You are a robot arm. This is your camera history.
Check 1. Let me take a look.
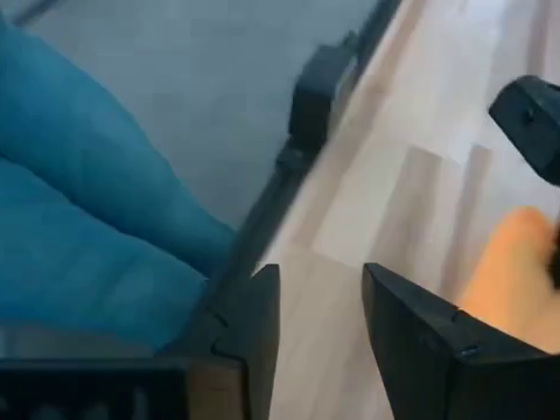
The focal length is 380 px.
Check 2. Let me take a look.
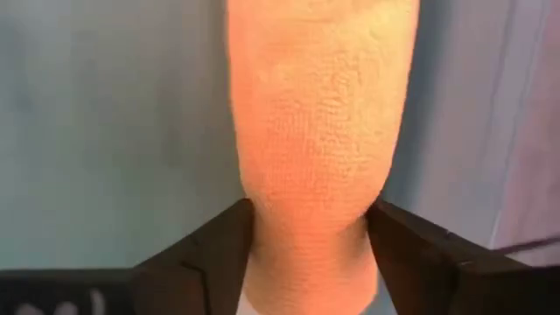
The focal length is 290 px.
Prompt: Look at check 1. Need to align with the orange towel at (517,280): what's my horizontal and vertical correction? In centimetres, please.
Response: To point right at the orange towel at (517,280), I need to shift 12.2 centimeters right and 5.7 centimeters down.

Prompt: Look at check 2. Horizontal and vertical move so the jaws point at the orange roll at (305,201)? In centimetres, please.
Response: In the wrist camera view, aligning the jaws with the orange roll at (305,201) takes a move of 0.3 centimeters left and 1.1 centimeters up.

